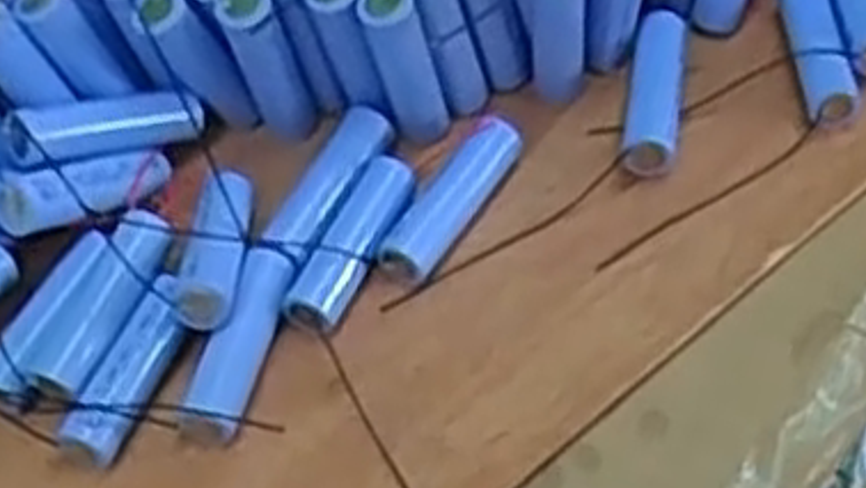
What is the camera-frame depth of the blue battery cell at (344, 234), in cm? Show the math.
Edge pixels: (400, 157), (304, 323)
Actual span across the view ≈ 6.4 cm
Span in the image = sqrt((400 - 304)^2 + (323 - 157)^2) = 192 px
Focal length ≈ 1520 px
Distance = focal length * actual span / span in the image = 1520 * 6.4 / 192 = 50.7 cm
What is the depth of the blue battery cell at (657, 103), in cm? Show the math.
Edge pixels: (665, 9), (644, 177)
Actual span across the view ≈ 5.9 cm
Span in the image = sqrt((665 - 644)^2 + (177 - 9)^2) = 169 px
Distance = focal length * actual span / span in the image = 1520 * 5.9 / 169 = 53.1 cm
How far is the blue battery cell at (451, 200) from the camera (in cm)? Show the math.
Edge pixels: (510, 122), (397, 273)
Actual span across the view ≈ 6.3 cm
Span in the image = sqrt((510 - 397)^2 + (273 - 122)^2) = 189 px
Distance = focal length * actual span / span in the image = 1520 * 6.3 / 189 = 50.7 cm
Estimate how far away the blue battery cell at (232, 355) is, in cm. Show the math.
Edge pixels: (274, 246), (204, 434)
Actual span across the view ≈ 6.4 cm
Span in the image = sqrt((274 - 204)^2 + (434 - 246)^2) = 201 px
Distance = focal length * actual span / span in the image = 1520 * 6.4 / 201 = 48.4 cm
